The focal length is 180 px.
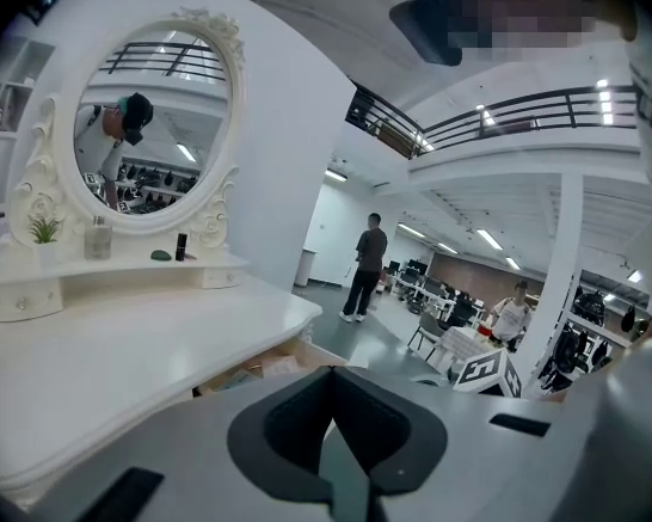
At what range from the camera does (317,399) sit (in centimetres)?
8.1

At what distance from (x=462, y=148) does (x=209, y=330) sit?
2.97 m

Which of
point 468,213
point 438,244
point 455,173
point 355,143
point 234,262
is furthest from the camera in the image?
point 438,244

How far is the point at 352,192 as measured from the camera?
12.625 ft

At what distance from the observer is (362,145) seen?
98.25 inches

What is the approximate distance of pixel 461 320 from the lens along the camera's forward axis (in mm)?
2913

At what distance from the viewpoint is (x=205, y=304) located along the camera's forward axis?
43.0cm

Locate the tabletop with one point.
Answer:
(99, 354)

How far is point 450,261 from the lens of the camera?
4.91 m

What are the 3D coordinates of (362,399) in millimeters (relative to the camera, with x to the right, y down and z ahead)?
(17, 66, 71)

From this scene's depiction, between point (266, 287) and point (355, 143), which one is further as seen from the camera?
point (355, 143)

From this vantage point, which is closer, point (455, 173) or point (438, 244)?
point (455, 173)

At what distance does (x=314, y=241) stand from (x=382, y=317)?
207.1 centimetres

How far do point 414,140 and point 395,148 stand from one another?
1.624ft

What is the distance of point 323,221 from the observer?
12.393 feet

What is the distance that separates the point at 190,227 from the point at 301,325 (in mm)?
467

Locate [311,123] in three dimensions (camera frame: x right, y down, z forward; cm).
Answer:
(-8.6, -74.9, 86.6)

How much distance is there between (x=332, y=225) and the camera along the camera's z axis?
385.6 cm
